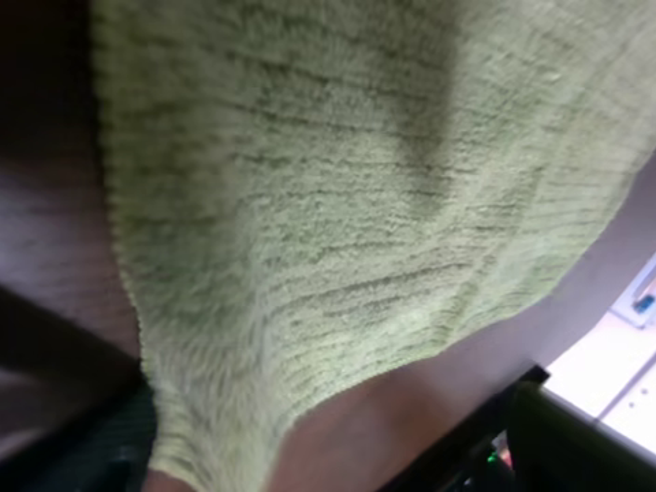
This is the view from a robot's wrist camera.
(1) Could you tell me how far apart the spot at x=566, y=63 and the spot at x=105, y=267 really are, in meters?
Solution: About 0.134 m, straight-line.
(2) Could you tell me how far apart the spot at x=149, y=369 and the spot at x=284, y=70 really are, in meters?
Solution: About 0.063 m, straight-line.
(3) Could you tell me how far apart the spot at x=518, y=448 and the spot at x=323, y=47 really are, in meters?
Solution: About 0.082 m, straight-line.
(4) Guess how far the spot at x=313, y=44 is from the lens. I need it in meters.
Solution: 0.072 m, roughly.
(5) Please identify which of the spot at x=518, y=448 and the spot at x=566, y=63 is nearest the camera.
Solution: The closer one is the spot at x=518, y=448.
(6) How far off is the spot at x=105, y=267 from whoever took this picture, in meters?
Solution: About 0.071 m.
